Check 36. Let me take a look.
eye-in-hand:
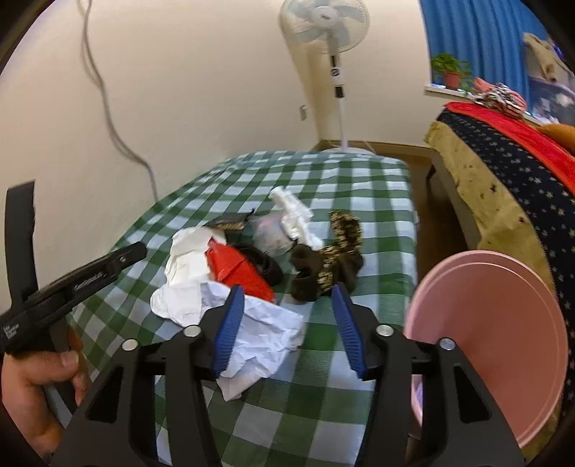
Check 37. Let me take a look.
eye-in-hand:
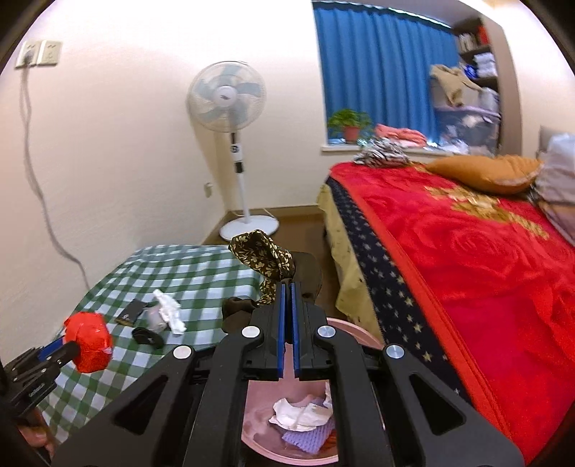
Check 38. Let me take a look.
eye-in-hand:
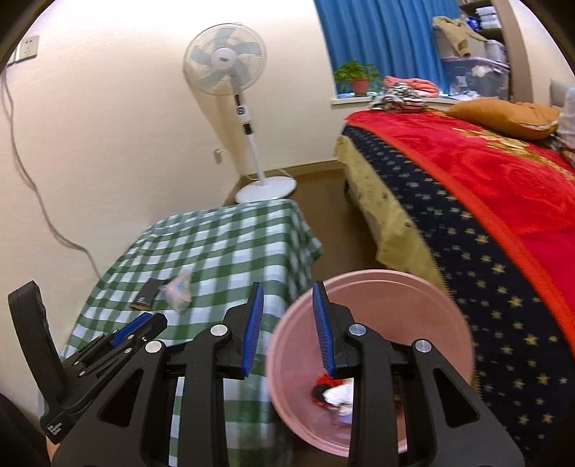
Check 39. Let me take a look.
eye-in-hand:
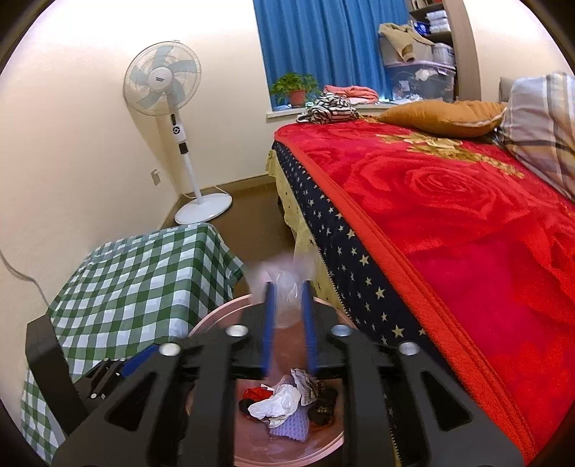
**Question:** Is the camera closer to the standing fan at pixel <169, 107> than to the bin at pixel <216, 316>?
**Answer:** No

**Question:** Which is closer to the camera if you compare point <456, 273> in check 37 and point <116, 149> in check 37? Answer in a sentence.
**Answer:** For point <456, 273> in check 37 versus point <116, 149> in check 37, closer to the camera is point <456, 273> in check 37.

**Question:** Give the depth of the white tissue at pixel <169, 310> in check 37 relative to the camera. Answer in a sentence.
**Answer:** The depth at the white tissue at pixel <169, 310> in check 37 is 34.5 cm.

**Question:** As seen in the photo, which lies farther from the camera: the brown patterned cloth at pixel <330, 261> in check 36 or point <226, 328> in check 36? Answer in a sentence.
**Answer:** Between the brown patterned cloth at pixel <330, 261> in check 36 and point <226, 328> in check 36, the one lying at greater depth is the brown patterned cloth at pixel <330, 261> in check 36.

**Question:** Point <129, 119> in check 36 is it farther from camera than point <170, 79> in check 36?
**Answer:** No

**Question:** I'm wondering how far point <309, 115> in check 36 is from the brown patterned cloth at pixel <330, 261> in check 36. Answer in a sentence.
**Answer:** In the real scene, the brown patterned cloth at pixel <330, 261> in check 36 and point <309, 115> in check 36 are separated by 126.3 cm, point to point.

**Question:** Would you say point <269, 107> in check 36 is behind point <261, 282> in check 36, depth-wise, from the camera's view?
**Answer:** Yes

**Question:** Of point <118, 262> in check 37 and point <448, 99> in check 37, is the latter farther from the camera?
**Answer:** Yes

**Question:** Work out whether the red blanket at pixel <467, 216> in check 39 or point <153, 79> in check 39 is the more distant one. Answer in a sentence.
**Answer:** Between the red blanket at pixel <467, 216> in check 39 and point <153, 79> in check 39, the greater distance from the camera belongs to point <153, 79> in check 39.

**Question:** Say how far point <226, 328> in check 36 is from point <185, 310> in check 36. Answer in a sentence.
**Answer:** A straight line from point <226, 328> in check 36 to point <185, 310> in check 36 would be 14.5 cm long.

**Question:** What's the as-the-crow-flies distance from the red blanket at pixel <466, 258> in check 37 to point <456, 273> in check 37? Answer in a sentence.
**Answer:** Going straight from the red blanket at pixel <466, 258> in check 37 to point <456, 273> in check 37 covers 4.2 cm.

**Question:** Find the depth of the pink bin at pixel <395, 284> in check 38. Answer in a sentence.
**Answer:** By my estimate, the pink bin at pixel <395, 284> in check 38 is 28.5 cm from the camera.

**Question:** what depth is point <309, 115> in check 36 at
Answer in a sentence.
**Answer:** Point <309, 115> in check 36 appears at a camera distance of 120.3 cm.

